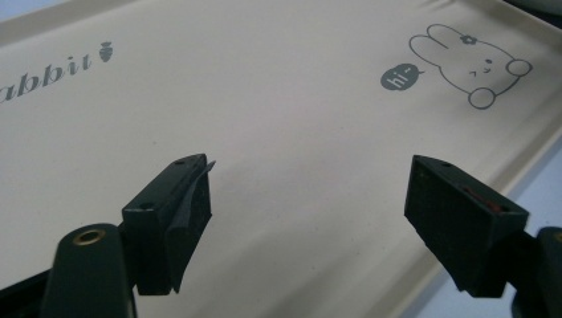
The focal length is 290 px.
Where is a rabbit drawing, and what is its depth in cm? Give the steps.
Location: (471, 62)
Edges: (435, 23), (507, 90)
Size in the image = sqrt((507 - 435)^2 + (90 - 23)^2) = 98 px
Real size ≈ 7.2 cm
Distance from the camera = focal length * real size / size in the image = 290 * 7.2 / 98 = 21.3 cm
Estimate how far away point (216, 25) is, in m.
0.207
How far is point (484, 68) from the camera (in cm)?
19.3
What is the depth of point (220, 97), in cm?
17.2
